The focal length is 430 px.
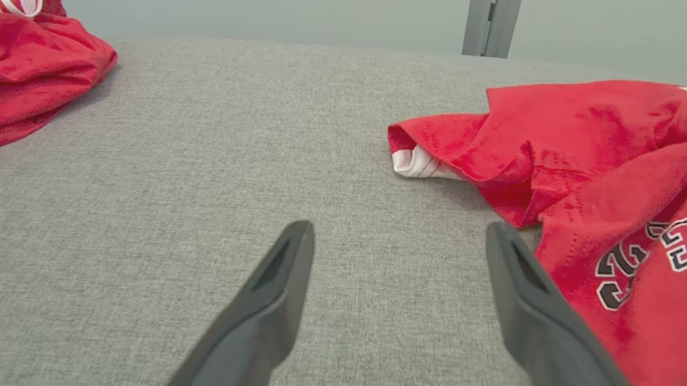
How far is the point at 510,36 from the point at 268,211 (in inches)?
23.26

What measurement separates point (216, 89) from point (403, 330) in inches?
8.84

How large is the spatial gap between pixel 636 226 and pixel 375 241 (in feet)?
0.365

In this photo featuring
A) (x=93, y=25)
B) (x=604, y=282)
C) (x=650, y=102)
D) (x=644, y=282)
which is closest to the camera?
(x=644, y=282)

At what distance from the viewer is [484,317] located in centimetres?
16.8

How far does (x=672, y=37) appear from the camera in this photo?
0.623 meters

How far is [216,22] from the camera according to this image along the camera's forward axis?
0.676m

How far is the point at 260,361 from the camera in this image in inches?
2.85

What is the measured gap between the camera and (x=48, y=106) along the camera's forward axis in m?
0.280

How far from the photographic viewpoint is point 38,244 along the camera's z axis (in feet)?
0.665

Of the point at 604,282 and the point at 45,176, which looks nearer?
the point at 604,282

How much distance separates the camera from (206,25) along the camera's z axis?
2.233ft

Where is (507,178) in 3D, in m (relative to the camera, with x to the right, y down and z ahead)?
(0.077, -0.007, 0.195)

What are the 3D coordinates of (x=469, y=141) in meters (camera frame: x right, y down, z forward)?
(0.066, -0.027, 0.221)

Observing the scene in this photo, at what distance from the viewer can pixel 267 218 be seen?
0.211 m

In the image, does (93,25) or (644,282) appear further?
(93,25)

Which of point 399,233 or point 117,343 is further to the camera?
point 399,233

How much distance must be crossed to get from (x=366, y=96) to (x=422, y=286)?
168 mm

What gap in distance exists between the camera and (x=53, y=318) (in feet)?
0.571

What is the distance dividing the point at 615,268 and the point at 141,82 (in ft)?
1.068

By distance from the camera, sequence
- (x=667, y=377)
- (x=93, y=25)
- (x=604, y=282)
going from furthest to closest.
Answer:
(x=93, y=25) > (x=604, y=282) > (x=667, y=377)

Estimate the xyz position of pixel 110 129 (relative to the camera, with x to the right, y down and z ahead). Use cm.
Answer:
(-14.1, -3.9, 27.4)

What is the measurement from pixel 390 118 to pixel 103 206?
0.169 m
